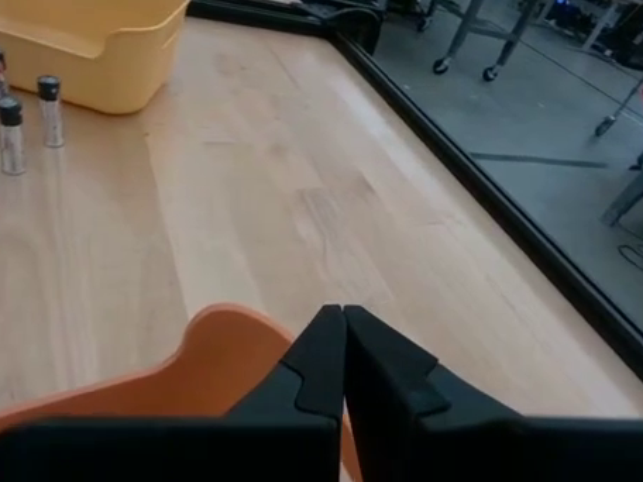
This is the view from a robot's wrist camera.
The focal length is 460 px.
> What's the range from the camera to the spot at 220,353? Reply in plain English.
Roughly 0.17 m.
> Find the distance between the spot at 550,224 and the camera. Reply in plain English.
2.10 m.
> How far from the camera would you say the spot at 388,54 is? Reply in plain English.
The spot at 388,54 sits about 3.24 m away.
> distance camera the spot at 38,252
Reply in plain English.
I'd estimate 0.25 m.
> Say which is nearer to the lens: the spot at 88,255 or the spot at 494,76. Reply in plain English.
The spot at 88,255, it seems.
